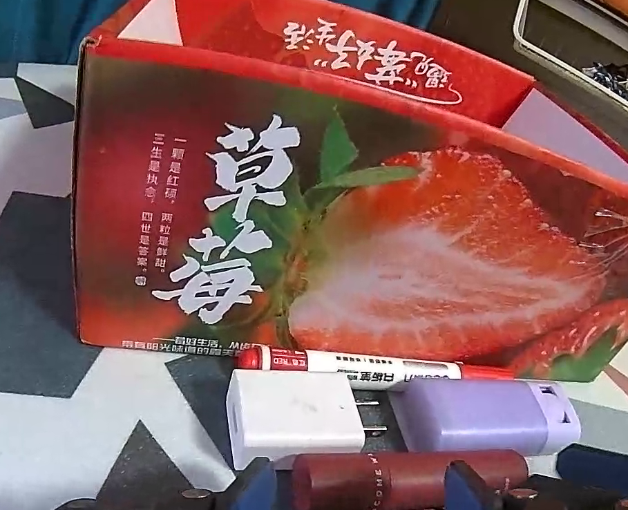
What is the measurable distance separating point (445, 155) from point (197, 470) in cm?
14.4

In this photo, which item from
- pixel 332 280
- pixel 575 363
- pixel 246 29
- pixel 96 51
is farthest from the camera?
pixel 246 29

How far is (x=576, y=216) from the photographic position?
0.200 meters

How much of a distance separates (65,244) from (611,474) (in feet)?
0.940

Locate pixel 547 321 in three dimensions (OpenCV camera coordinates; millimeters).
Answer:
(117, 31, 240)

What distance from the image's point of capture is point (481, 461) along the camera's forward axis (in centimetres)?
18.6

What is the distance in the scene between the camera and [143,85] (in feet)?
0.479

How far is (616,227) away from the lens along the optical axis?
0.681ft

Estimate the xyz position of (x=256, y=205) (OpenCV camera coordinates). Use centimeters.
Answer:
(-2.0, -1.7, 17.8)

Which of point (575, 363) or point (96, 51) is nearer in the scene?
point (96, 51)

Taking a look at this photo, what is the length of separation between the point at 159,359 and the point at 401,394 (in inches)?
4.25

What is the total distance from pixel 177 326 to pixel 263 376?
1.70 inches

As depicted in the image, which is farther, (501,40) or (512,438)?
(501,40)

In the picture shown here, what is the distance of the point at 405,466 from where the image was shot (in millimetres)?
175

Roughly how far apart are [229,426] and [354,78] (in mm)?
278

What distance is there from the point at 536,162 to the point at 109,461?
194 millimetres

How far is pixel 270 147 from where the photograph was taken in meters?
0.166

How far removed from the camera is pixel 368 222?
0.621ft

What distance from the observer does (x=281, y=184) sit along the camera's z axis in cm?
17.4

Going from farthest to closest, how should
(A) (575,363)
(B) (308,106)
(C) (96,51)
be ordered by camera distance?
(A) (575,363), (B) (308,106), (C) (96,51)

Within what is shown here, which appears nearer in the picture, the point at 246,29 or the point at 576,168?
the point at 576,168

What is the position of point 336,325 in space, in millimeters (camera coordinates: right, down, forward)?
(9, 30, 219)

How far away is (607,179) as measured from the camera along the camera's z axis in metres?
0.192
